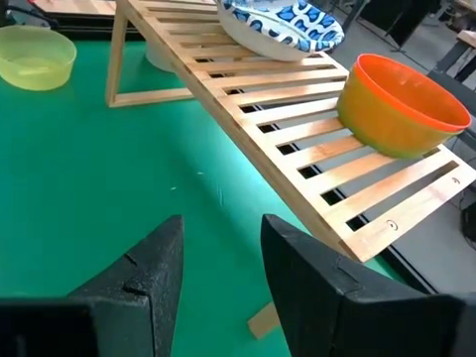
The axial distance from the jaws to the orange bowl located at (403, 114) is 7.2 in.
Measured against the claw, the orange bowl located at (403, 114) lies right.
